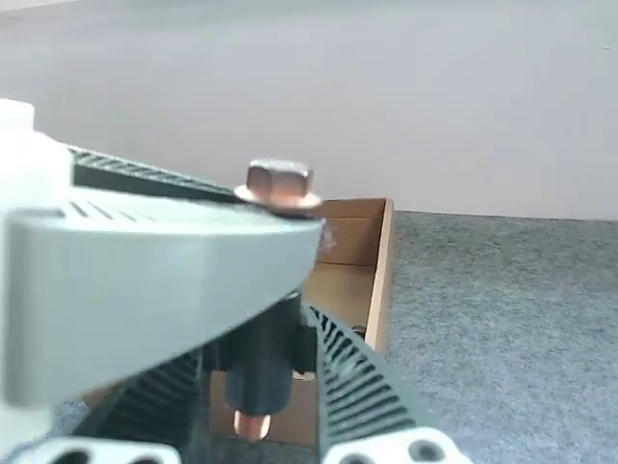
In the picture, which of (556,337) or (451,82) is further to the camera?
(451,82)

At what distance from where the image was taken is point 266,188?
101mm

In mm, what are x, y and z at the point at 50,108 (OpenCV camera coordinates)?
(-325, -150, 535)

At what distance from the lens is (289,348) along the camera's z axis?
0.11 metres

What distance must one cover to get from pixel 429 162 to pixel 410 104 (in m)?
0.06

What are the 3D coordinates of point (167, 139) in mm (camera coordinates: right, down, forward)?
(-173, -107, 511)

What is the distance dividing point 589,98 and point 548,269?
149 millimetres

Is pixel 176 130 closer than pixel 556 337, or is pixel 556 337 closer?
pixel 556 337

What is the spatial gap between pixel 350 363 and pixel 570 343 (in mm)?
256

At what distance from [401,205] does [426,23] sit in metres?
0.18

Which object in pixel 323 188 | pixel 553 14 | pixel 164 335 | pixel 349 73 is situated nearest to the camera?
pixel 164 335

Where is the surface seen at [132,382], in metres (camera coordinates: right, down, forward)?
(-0.037, 0.030, 0.087)

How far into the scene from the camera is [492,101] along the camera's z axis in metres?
0.39

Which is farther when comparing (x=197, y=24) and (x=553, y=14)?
(x=197, y=24)

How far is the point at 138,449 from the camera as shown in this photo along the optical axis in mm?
71

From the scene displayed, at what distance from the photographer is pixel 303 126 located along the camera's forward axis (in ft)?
1.49

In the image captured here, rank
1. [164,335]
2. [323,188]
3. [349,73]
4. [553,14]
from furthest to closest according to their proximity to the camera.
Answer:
[323,188]
[349,73]
[553,14]
[164,335]

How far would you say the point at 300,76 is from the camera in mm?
428

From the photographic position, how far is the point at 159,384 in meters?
0.09

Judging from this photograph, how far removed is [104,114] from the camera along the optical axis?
51.7 cm

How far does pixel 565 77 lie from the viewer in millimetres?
365

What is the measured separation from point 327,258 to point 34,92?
0.42 meters

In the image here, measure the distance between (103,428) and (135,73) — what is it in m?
0.48
